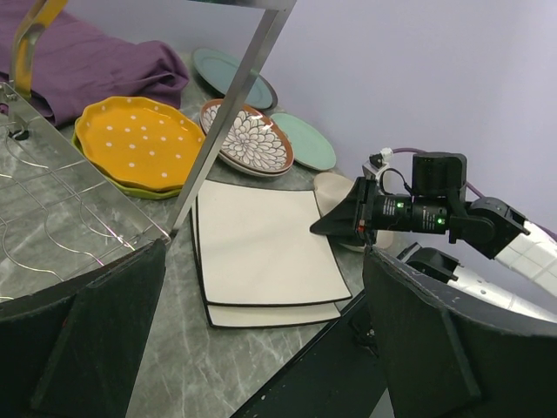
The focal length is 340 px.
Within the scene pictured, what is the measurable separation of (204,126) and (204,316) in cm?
34.8

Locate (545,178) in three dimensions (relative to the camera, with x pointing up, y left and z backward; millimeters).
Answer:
(65, -520, -654)

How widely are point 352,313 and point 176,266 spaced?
0.294m

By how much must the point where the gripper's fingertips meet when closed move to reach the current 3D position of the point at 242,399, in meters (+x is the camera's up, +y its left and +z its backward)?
(-0.198, 0.034, -0.239)

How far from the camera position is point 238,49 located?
969 millimetres

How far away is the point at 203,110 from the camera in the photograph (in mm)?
642

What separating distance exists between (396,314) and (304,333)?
1.352 ft

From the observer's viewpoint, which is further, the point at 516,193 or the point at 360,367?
the point at 516,193

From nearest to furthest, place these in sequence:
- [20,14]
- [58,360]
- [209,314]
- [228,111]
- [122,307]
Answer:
[58,360], [122,307], [228,111], [209,314], [20,14]

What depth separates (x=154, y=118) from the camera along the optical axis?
22.63 inches

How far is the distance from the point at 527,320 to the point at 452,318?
1.6 cm

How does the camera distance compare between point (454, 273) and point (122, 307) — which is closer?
point (122, 307)

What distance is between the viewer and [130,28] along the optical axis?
28.43 inches

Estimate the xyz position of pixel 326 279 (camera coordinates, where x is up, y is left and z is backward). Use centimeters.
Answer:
(-10.8, -7.9, -54.7)

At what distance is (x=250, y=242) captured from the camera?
20.69 inches

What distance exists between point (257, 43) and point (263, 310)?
0.341 metres

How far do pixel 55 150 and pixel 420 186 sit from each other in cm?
51.9

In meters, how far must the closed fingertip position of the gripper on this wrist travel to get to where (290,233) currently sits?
0.430

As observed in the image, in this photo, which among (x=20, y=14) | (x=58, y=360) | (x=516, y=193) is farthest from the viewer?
(x=516, y=193)

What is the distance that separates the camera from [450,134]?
0.737 metres

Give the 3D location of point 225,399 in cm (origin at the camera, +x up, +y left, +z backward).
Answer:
(-21.0, 5.8, -37.8)

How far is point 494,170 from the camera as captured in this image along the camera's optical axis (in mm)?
702

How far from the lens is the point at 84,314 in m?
0.088

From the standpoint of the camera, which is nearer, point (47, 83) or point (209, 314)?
point (209, 314)

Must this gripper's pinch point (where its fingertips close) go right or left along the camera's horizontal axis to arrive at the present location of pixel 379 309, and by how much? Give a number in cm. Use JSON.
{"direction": "right", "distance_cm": 4.3}

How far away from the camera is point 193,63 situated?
0.769 m

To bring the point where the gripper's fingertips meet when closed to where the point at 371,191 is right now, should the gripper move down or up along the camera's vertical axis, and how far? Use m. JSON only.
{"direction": "up", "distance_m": 0.049}
